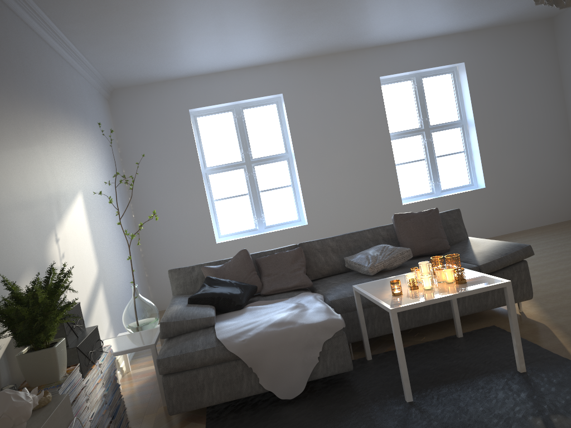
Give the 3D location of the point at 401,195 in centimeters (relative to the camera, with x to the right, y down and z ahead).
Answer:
(160, -37, 685)

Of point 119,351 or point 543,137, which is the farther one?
point 543,137

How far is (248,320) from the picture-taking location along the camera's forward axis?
121 inches

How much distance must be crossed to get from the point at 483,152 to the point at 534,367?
462 centimetres

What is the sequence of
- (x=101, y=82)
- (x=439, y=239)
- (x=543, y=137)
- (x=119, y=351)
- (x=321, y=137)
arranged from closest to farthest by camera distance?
(x=119, y=351) < (x=439, y=239) < (x=101, y=82) < (x=321, y=137) < (x=543, y=137)

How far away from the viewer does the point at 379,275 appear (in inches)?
145

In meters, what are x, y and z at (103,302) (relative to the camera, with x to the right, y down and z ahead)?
(-1.46, 0.65, 3.97)

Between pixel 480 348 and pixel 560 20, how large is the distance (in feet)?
18.3

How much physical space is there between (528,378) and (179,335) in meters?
1.97

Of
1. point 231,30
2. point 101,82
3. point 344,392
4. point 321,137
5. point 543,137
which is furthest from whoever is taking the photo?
point 543,137

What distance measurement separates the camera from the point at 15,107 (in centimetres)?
292

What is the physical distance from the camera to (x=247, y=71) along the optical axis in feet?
20.5

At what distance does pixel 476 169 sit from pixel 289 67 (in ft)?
9.67

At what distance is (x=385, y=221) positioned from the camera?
259 inches

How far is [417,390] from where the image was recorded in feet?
8.73

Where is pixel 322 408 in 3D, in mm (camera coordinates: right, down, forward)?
(198, 1013, 2677)

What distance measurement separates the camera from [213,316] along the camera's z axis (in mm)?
3100

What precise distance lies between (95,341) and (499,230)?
576 cm

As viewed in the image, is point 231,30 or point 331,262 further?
point 231,30

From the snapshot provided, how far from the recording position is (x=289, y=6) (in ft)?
14.5

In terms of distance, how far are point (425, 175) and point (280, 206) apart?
2.08 metres

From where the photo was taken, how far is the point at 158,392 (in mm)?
3399
